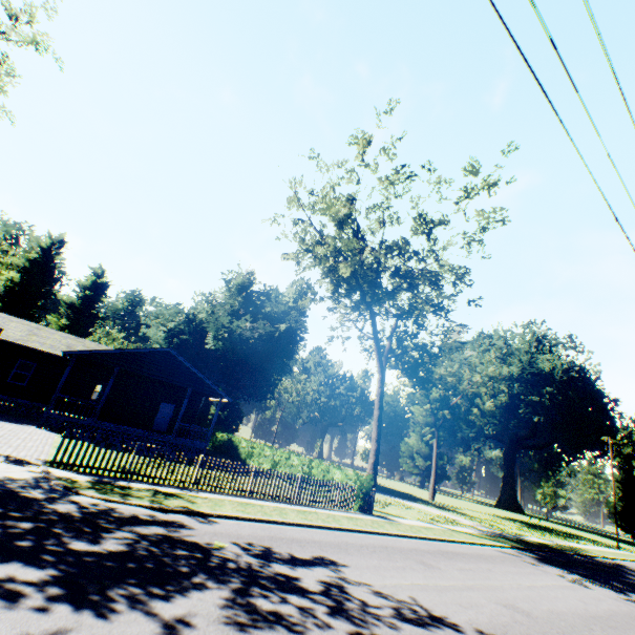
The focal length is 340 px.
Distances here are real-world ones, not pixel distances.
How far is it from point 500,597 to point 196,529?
8.49 metres

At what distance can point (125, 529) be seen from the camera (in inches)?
290

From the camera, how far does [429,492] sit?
42416mm

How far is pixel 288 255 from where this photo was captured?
2793cm

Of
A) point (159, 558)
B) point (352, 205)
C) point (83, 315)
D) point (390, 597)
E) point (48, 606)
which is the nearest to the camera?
point (48, 606)

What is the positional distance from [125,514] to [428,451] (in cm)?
7105

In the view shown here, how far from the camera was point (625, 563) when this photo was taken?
85.6ft

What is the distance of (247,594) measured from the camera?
19.2 feet

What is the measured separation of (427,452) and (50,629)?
7493 centimetres

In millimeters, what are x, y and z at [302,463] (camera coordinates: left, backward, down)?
(960, -21600, 9330)

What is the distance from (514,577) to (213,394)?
20.3 m

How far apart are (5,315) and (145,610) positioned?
3158cm

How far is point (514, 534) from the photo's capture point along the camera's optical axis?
2534 cm

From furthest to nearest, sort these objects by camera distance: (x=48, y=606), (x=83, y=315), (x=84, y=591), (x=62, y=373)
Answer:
1. (x=83, y=315)
2. (x=62, y=373)
3. (x=84, y=591)
4. (x=48, y=606)

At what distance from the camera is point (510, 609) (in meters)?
8.62

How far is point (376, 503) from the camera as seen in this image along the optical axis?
23688 millimetres

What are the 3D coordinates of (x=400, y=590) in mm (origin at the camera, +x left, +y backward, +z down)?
(-1947, -7963, 6411)

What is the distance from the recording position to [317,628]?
211 inches

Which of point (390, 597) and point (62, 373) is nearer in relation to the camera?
point (390, 597)

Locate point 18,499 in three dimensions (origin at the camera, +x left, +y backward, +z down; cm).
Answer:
(679, -753, 410)

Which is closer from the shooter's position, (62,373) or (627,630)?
(627,630)

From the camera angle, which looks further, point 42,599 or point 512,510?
point 512,510

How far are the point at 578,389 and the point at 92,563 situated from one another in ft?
249
